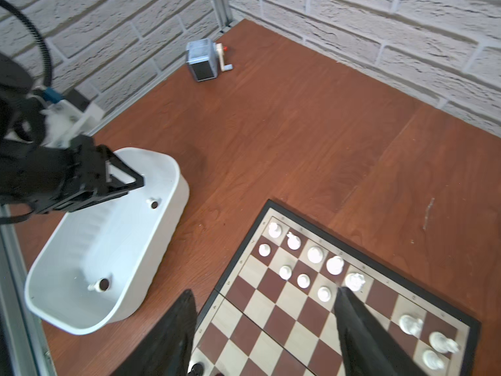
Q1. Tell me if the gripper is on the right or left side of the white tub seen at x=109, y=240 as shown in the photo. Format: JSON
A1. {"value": "right"}

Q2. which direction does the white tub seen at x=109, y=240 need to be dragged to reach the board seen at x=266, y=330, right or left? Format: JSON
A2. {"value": "right"}

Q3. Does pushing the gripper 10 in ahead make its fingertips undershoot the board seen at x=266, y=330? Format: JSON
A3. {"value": false}

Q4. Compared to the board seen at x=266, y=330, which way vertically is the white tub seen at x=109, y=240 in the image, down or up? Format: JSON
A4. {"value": "up"}

